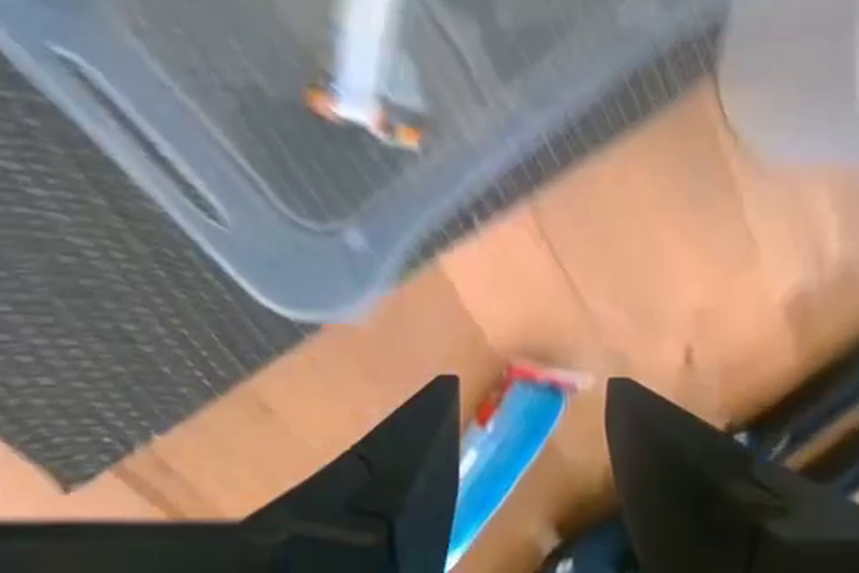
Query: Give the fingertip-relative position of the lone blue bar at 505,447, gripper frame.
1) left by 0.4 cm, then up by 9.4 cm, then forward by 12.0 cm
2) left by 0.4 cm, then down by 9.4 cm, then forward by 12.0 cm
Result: 2) left by 0.4 cm, then down by 9.4 cm, then forward by 12.0 cm
